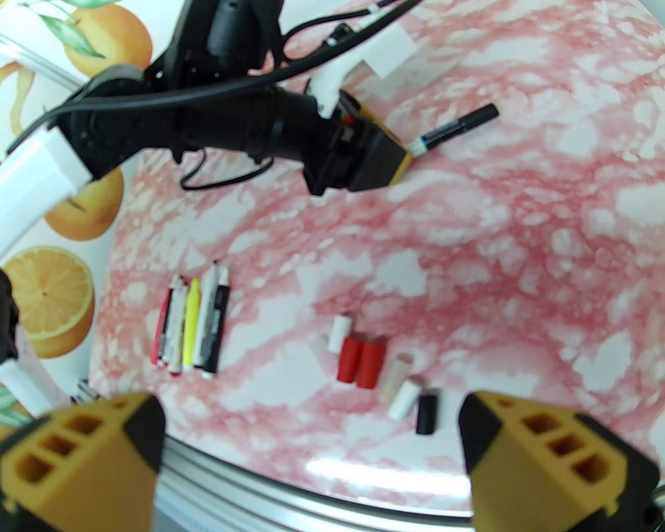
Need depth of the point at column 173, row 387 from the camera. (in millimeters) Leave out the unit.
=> 413
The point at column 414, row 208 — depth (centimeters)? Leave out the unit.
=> 29.6
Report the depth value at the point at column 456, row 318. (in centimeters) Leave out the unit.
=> 24.3
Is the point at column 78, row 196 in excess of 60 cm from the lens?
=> Yes.
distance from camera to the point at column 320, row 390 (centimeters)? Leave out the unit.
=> 29.0
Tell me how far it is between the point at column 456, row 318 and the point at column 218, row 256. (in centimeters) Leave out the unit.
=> 30.5
